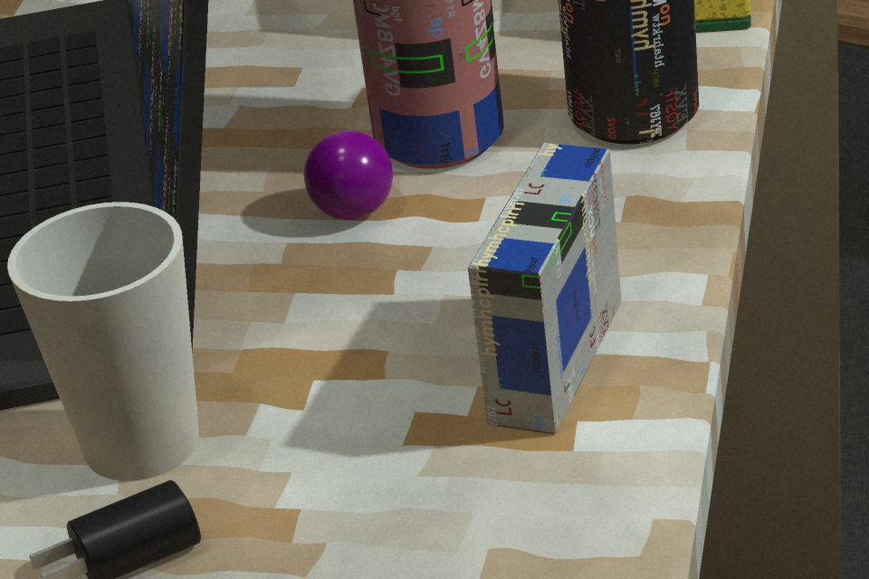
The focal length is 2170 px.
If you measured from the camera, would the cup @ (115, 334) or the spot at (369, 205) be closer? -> The cup @ (115, 334)
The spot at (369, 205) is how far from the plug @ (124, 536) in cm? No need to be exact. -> 23 centimetres
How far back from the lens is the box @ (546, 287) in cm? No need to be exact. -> 80 centimetres
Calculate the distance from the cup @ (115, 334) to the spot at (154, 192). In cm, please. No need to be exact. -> 18 centimetres
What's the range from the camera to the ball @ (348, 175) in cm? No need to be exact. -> 95 centimetres
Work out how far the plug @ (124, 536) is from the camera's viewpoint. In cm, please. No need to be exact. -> 78 centimetres
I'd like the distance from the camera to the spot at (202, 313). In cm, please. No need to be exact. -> 93 centimetres
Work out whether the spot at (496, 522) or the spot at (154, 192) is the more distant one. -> The spot at (154, 192)
